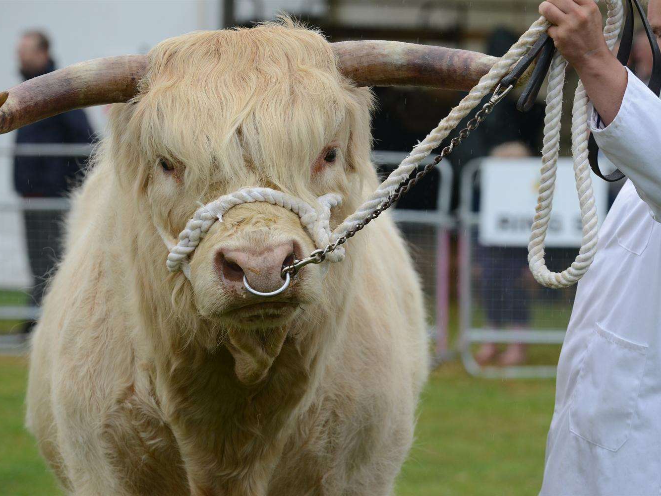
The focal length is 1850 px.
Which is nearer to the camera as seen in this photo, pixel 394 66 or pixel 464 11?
pixel 394 66

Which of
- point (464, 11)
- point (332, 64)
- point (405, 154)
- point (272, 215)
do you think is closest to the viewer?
point (272, 215)

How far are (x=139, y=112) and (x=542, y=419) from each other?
33.3 feet

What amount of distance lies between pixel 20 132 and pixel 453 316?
20.9ft

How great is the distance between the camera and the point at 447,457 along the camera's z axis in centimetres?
1365

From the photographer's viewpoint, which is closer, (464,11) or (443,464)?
(443,464)

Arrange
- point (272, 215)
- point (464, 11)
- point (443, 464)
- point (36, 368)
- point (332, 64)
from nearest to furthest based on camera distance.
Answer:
1. point (272, 215)
2. point (332, 64)
3. point (36, 368)
4. point (443, 464)
5. point (464, 11)

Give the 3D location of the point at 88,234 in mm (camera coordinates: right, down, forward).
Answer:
(-1090, -61, 8303)

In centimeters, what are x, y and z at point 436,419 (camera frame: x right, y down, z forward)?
(90, 145, 1565)

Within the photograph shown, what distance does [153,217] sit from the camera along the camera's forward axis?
6.19 metres

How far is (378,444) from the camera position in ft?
24.6

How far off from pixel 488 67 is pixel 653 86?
2.16 ft

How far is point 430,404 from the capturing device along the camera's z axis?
16.5m

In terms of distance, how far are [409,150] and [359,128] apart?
18.4 metres

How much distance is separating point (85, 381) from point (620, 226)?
222 cm

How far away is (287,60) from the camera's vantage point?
20.2 ft

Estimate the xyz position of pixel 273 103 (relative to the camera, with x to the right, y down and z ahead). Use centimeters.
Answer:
(-18, -45, 583)

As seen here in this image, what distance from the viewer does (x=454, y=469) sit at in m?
13.1

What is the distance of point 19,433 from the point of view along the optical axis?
14722 mm

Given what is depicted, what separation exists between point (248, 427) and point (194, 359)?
384 millimetres

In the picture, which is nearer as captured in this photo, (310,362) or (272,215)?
(272,215)

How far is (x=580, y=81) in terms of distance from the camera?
17.6 ft

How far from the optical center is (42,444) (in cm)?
921
